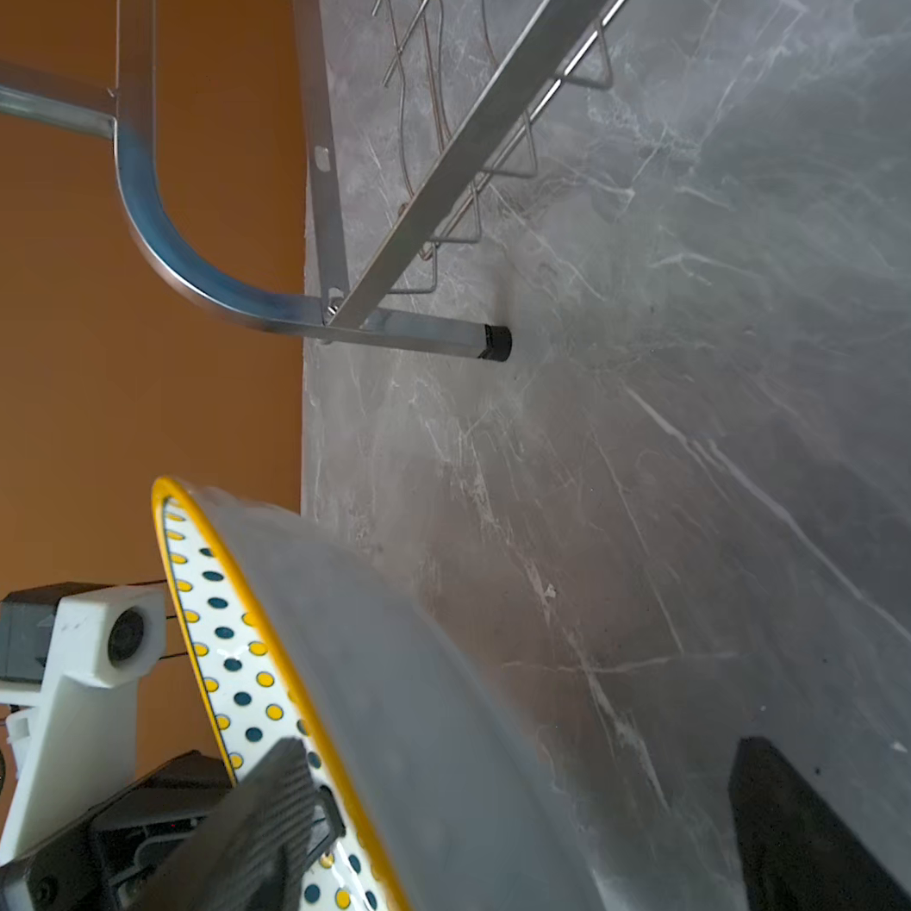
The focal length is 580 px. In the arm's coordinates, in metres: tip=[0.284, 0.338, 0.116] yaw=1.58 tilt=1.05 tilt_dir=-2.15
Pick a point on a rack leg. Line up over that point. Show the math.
Rack leg: at (490, 342)
Going straight down, the gripper lands at: (838, 649)
Error right in the picture ≈ -0.150 m
Error up in the picture ≈ 0.098 m
Picture right, in the arm's axes = (cos(yaw), sin(yaw)) = (cos(1.58), sin(1.58)) = (-0.009, 1.000)
Picture up, in the arm's axes = (-sin(yaw), cos(yaw)) = (-1.000, -0.009)
Move = error right · picture right + error up · picture up = -0.150 · (-0.009, 1.000) + 0.098 · (-1.000, -0.009) = (-0.097, -0.151) m
Goal = tip + move = (0.284, 0.338) + (-0.097, -0.151) = (0.187, 0.187) m
Length of the move = √((-0.097)² + (-0.151)²) = 0.179 m
Lined up already (within 0.02 m)? 0.179 ≥ 0.02, so no
